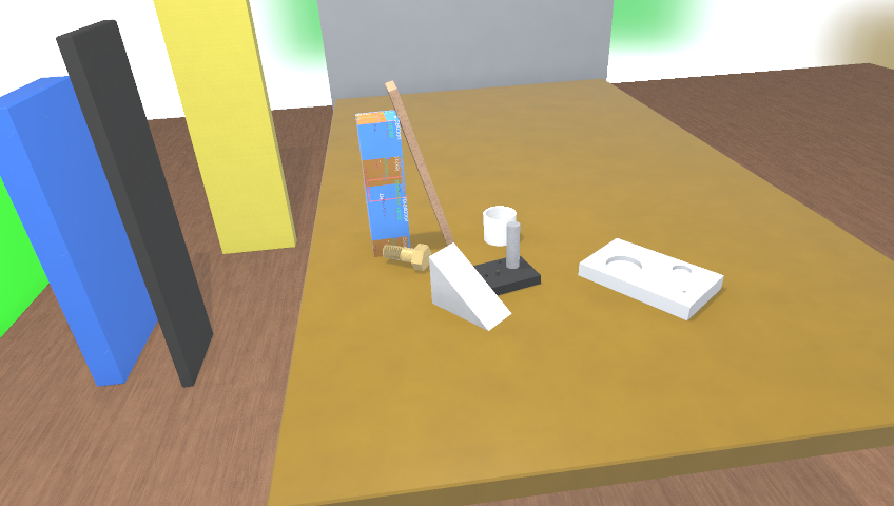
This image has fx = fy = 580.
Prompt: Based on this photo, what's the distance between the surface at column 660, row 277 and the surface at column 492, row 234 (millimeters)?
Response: 237 mm

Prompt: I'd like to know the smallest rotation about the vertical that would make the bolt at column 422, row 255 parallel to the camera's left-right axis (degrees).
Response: 24 deg

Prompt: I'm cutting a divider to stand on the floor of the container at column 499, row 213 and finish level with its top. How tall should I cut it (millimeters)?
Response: 39 mm

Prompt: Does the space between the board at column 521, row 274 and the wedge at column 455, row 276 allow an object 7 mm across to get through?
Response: No

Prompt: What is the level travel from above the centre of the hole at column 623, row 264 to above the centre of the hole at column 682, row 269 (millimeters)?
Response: 70 mm

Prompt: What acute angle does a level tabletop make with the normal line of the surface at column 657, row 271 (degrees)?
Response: 90 deg

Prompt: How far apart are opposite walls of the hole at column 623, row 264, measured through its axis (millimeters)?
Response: 45 mm

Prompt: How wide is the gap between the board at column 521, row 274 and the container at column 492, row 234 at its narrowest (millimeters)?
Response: 52 mm

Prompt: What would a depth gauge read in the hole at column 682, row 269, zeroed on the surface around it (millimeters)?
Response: 5 mm

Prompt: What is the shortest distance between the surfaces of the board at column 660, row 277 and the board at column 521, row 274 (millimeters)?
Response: 54 mm

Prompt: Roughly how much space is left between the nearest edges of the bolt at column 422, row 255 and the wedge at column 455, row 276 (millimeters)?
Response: 58 mm

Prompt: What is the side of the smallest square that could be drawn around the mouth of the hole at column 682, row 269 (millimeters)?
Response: 23 mm

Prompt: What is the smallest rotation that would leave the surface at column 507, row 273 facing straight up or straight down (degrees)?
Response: 2 deg

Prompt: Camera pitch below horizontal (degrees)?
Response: 30 deg

